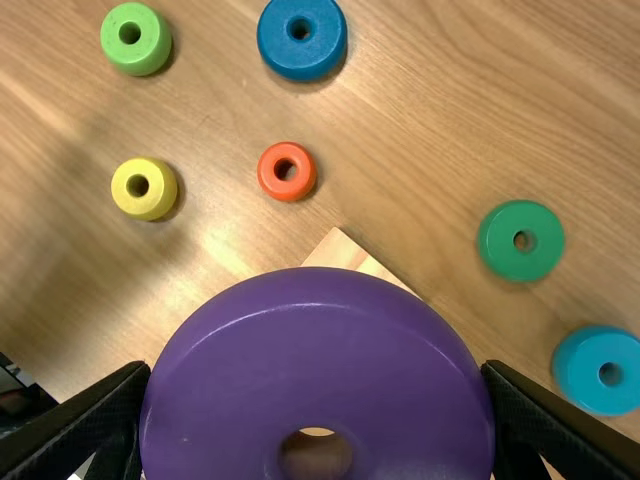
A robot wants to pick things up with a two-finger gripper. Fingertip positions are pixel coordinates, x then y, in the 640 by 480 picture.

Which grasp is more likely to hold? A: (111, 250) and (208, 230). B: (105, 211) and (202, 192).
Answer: B

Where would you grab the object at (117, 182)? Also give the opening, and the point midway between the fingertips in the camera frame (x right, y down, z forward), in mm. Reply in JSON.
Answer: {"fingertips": [[139, 231], [162, 146]], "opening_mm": 69, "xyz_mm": [-127, -41, 303]}

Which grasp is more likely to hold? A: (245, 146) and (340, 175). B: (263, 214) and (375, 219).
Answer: A

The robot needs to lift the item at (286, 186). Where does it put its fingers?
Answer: [[255, 200], [321, 146]]

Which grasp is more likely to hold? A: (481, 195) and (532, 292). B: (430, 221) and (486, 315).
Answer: A

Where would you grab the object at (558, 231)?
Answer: [[513, 187], [514, 293]]

